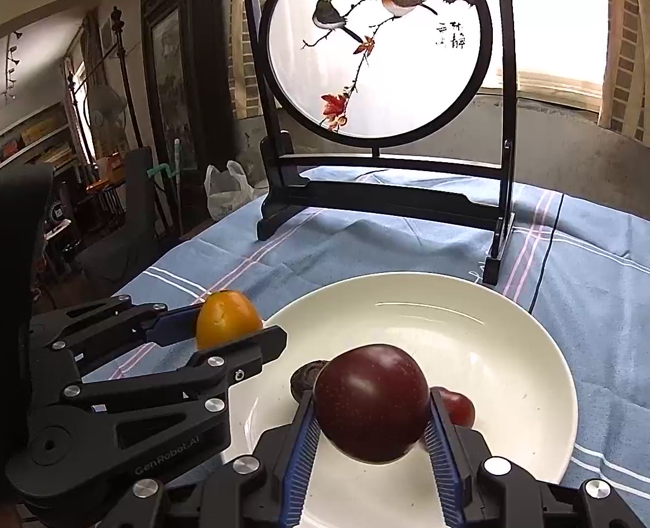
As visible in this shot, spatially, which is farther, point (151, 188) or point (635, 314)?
point (151, 188)

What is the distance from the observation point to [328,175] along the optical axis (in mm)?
682

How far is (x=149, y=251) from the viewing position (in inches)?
71.32

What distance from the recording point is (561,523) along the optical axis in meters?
0.047

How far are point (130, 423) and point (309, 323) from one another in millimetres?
222

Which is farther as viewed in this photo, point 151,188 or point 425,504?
point 151,188

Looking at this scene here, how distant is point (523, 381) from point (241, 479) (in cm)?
22.5

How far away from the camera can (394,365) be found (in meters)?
0.101

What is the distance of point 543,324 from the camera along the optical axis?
273 mm

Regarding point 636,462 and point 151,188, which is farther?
point 151,188

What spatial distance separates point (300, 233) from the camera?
1.632 feet

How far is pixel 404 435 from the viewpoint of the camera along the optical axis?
0.093m

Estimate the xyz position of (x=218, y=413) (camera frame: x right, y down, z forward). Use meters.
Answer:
(-0.036, 0.047, 0.102)

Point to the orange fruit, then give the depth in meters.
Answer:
[229,319], 0.161 meters

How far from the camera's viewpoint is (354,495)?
0.178m

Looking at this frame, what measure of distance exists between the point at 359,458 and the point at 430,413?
0.028 meters

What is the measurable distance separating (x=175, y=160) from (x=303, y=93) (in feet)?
4.742

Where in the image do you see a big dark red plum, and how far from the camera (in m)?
(371, 403), 0.094 m

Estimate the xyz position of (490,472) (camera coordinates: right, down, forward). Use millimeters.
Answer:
(38, 48, 63)
